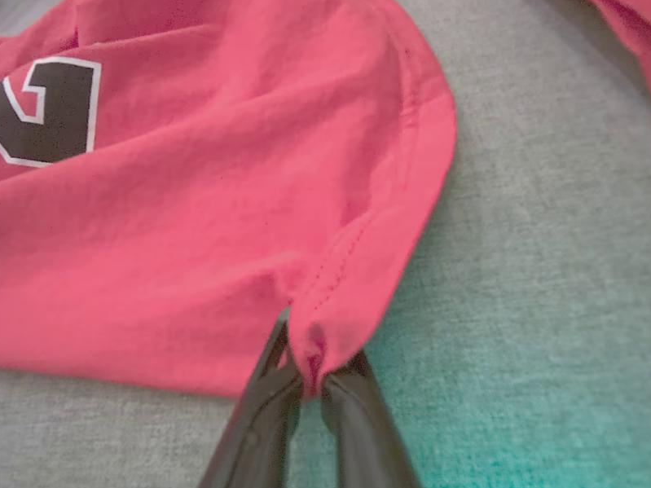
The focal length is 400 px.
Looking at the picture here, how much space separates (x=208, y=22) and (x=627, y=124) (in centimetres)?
16.4

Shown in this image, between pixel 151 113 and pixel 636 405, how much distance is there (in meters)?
0.178

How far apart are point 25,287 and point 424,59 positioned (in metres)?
0.159

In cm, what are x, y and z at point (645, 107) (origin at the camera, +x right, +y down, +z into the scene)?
(9.7, -4.1, 12.7)

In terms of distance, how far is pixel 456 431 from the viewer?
8.2 centimetres

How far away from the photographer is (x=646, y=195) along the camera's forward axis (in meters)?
0.108

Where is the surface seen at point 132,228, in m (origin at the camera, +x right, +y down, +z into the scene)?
(-0.064, -0.005, 0.132)

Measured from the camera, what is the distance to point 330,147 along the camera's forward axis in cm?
13.1

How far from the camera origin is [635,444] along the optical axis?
74mm

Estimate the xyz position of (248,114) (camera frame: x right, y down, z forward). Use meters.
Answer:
(-0.026, -0.043, 0.139)

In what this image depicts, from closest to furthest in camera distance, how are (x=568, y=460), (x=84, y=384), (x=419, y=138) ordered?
(x=568, y=460) → (x=84, y=384) → (x=419, y=138)

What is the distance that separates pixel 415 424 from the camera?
0.275 ft

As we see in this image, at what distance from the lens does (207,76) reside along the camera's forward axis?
16.9 cm

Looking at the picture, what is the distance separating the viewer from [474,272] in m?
0.102

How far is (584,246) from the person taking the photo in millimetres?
102

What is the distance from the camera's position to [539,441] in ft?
0.255

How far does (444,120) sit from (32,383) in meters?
0.148

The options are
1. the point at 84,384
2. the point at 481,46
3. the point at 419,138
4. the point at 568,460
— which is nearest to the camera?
the point at 568,460

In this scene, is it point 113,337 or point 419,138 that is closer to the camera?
point 113,337

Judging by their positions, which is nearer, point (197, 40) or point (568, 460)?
point (568, 460)

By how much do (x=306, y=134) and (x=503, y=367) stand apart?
0.092 meters

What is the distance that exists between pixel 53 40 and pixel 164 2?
0.227 ft

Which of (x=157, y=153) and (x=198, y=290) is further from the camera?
(x=157, y=153)
